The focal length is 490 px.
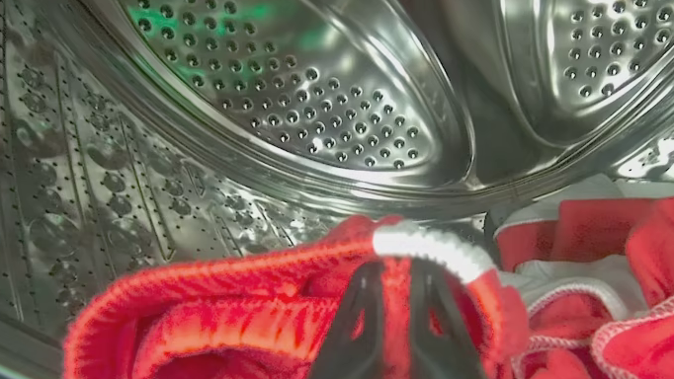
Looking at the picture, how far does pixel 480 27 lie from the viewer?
1.052 ft

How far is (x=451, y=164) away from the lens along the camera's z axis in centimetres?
37.2

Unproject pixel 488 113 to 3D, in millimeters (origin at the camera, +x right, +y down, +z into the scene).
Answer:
(113, -56, 350)

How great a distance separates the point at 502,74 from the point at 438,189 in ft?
0.331

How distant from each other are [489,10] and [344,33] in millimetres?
105

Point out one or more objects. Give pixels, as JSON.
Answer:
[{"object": "clothes", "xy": [653, 316]}, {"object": "drum", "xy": [279, 70]}]

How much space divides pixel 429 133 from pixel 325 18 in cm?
11.5

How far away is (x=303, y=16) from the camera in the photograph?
0.353 meters

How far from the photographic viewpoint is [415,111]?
366mm

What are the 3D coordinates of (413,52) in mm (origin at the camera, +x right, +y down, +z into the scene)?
(56, -99, 348)

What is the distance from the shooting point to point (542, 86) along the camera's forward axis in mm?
326

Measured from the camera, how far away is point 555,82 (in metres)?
0.322

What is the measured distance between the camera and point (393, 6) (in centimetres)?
33.4

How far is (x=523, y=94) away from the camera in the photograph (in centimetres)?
33.4
